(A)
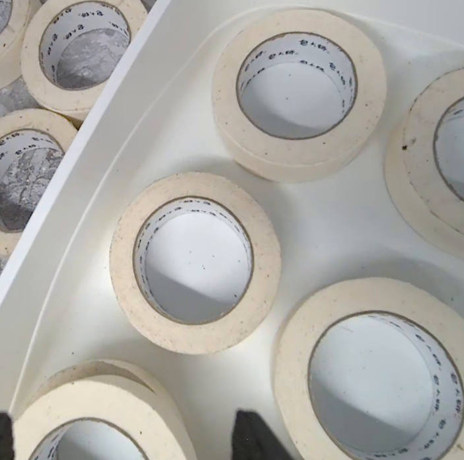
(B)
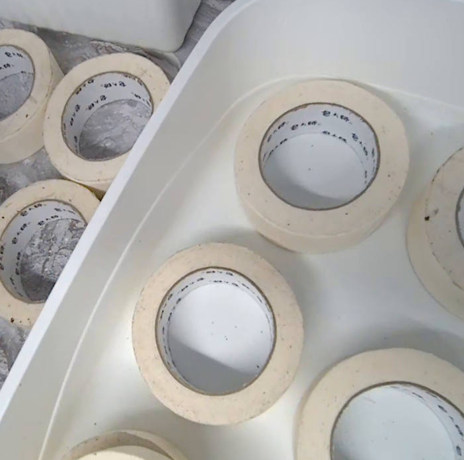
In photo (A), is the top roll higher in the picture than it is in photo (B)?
yes

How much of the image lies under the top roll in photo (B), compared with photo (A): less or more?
less

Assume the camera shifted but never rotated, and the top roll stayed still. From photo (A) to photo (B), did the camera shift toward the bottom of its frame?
no

